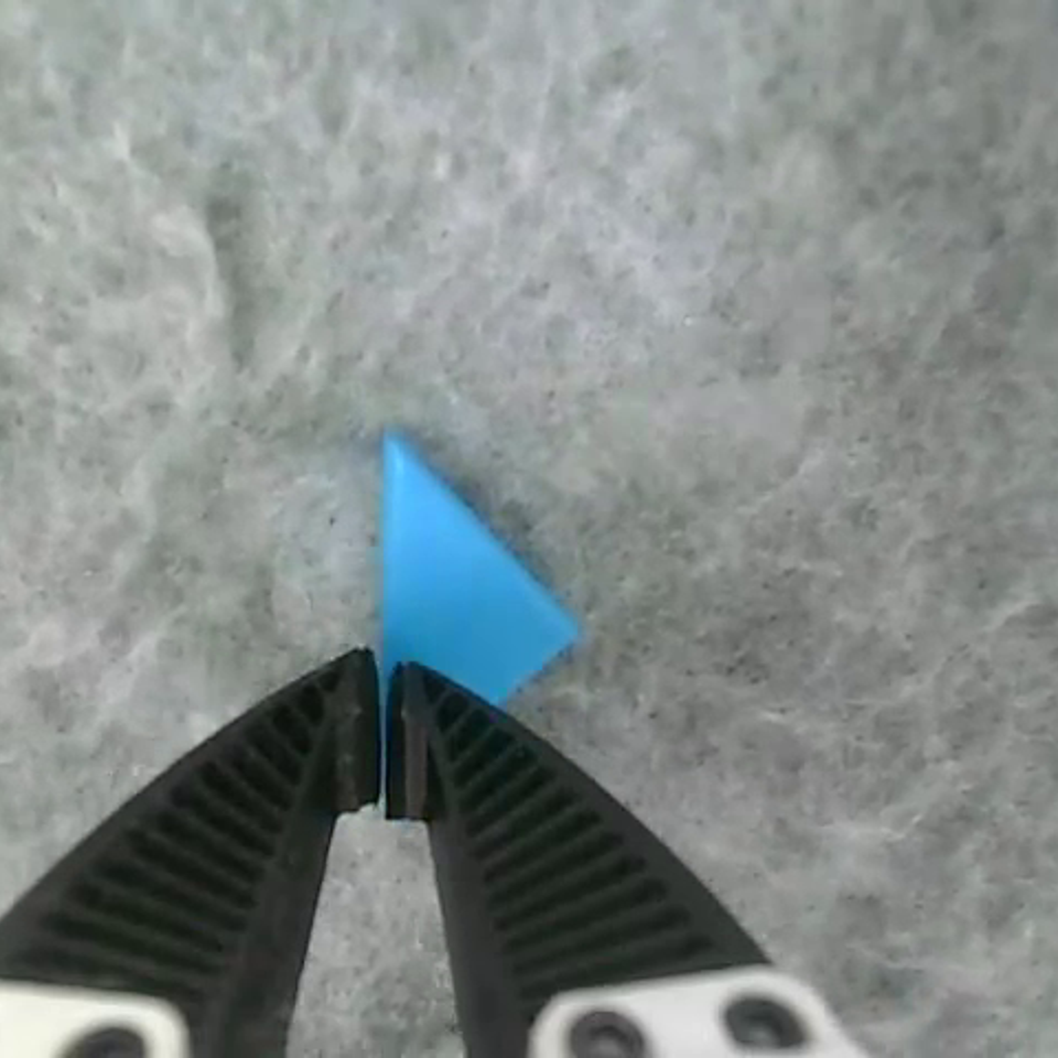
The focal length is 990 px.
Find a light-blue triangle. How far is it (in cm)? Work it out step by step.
Location: (468, 616)
Edges: (382, 629), (488, 530)
Size in the image = √((488 - 382)² + (629 - 530)²) = 145 px
True size ≈ 1.8 cm
Depth = focal length × true size / size in the image = 990 × 1.8 / 145 = 12.3 cm
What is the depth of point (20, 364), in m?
0.115
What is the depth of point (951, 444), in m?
0.130
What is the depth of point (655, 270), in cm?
12.0
